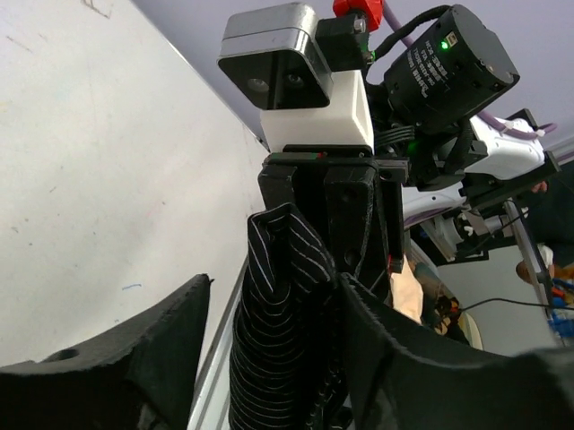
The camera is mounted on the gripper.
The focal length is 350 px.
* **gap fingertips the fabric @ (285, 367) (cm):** 3.7
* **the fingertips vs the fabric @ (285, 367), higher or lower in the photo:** higher
